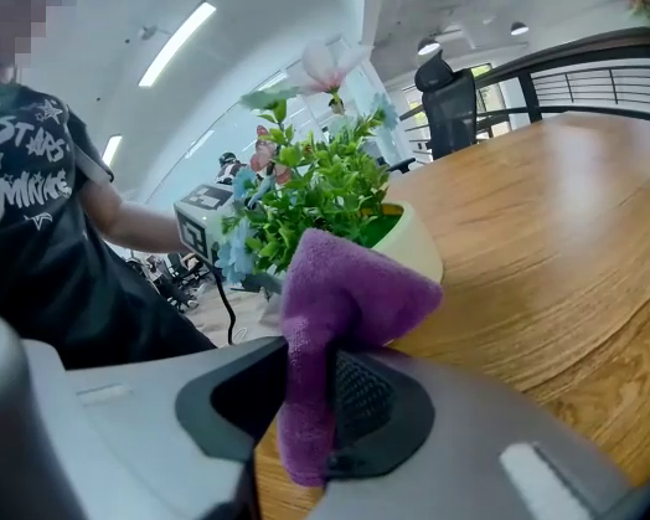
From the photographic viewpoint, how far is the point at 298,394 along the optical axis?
9.3cm

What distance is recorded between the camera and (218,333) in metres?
1.795

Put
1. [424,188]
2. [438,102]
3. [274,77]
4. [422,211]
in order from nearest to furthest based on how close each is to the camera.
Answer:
[422,211]
[424,188]
[438,102]
[274,77]

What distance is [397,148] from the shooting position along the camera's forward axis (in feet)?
7.861

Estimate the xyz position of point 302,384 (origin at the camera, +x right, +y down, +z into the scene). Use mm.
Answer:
(-11, 68, 93)

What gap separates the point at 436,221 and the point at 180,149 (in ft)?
14.016

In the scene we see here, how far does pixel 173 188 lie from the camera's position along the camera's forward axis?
10.123 feet

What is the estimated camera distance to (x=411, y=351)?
0.420 ft

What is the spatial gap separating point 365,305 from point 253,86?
3391 mm

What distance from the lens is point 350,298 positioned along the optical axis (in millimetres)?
100

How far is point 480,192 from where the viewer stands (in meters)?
0.232

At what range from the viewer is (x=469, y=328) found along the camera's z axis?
11.6 cm

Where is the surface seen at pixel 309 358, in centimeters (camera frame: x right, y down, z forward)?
(-0.8, 5.2, 9.4)

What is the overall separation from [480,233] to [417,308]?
0.506ft

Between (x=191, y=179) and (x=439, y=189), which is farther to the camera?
(x=191, y=179)

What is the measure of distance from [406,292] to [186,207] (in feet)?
0.725

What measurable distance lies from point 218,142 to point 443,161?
3.447m

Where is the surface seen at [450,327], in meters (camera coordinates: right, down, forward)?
(0.095, 0.051, 0.126)

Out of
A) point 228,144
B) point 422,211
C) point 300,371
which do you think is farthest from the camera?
point 228,144

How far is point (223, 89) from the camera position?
2026 millimetres

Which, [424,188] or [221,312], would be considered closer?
[424,188]

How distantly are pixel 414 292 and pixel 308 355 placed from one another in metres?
0.066

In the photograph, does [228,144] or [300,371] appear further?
[228,144]
